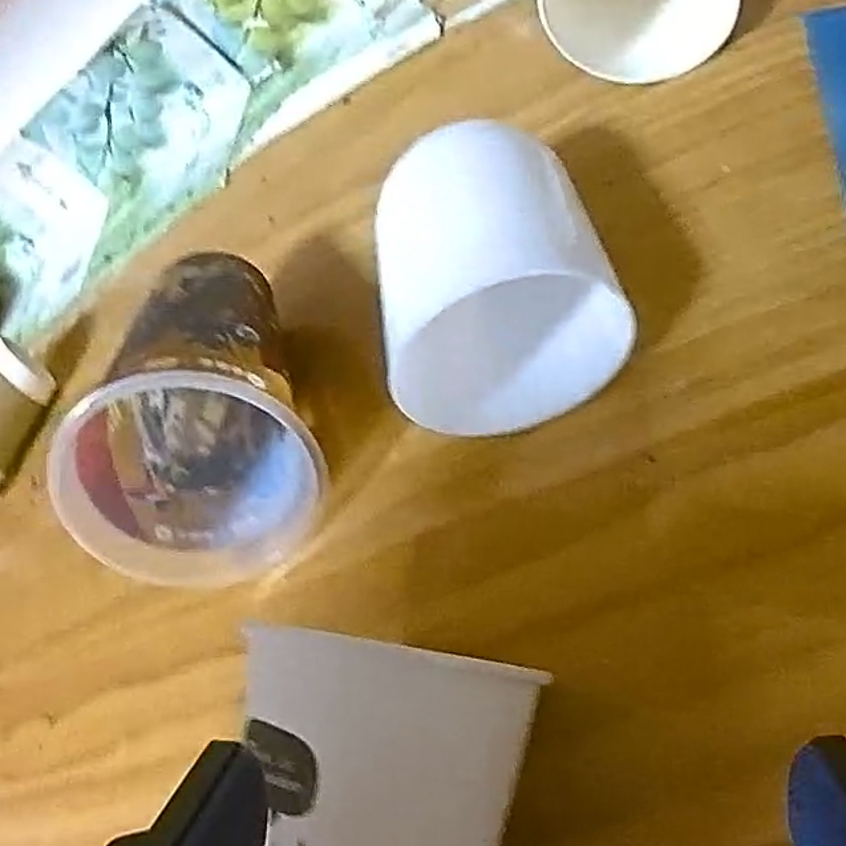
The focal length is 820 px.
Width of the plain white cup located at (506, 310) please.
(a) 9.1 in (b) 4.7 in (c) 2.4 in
(c)
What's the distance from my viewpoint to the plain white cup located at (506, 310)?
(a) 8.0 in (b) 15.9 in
(a)
